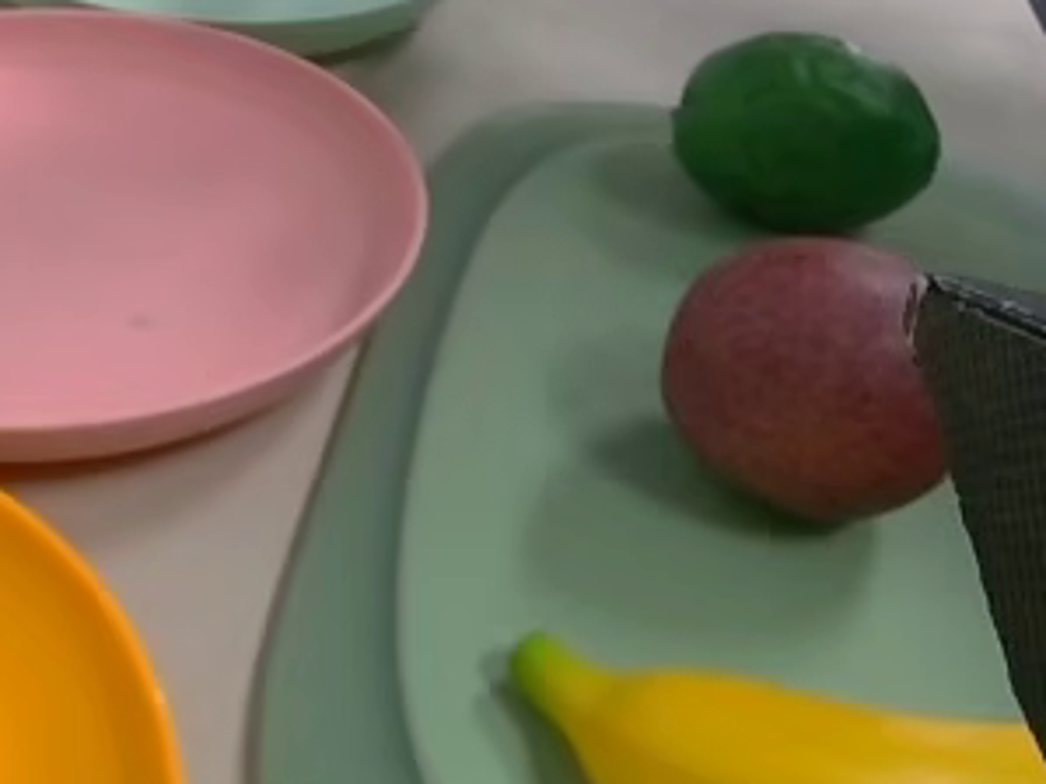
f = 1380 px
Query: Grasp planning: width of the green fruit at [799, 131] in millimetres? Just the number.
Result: 69
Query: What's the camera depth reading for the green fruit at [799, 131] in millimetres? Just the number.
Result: 366
